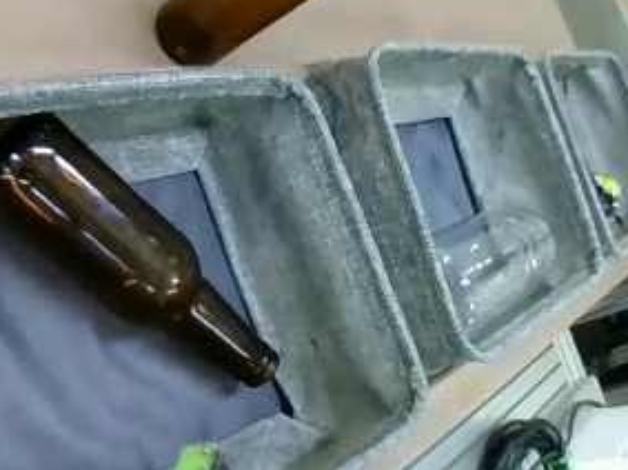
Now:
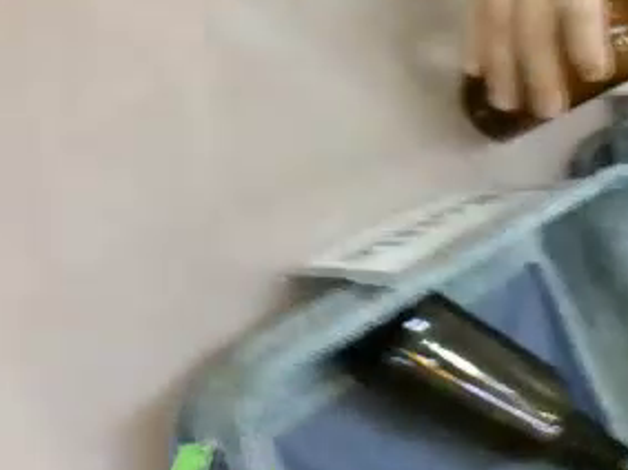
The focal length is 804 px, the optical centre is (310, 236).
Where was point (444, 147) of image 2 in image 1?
[126, 53]
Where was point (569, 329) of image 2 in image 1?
[229, 239]
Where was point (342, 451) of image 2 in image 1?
out of view
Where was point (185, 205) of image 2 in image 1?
out of view
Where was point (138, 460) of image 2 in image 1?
out of view
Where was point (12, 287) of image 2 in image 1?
out of view
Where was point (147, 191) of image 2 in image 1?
out of view
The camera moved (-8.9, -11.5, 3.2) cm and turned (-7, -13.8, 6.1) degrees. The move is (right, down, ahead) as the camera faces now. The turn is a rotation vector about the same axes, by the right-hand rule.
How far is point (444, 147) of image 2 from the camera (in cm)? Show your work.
Same point in image 1: (126, 53)
Lens distortion: small
With the camera's turn undone = (126, 53) rotated by (7, 13.8, -6.1) degrees = (296, -36)
Shift in y = -36 − 147 = -183 px
Pixels from centre = -36 − 236 = -272 px
Depth = (focal length × move down − pixels from centre × move ahead) / shift = (804 × (-11.5) − (-272) × 3.2) / (-183) = (-9246 − (-870.4)) / (-183) = -8375.6 / (-183) = 45.8 cm
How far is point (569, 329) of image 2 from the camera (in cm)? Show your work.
Same point in image 1: (229, 239)
Lens distortion: too large to triangulate
Depth by eye ≈ 46.0 cm
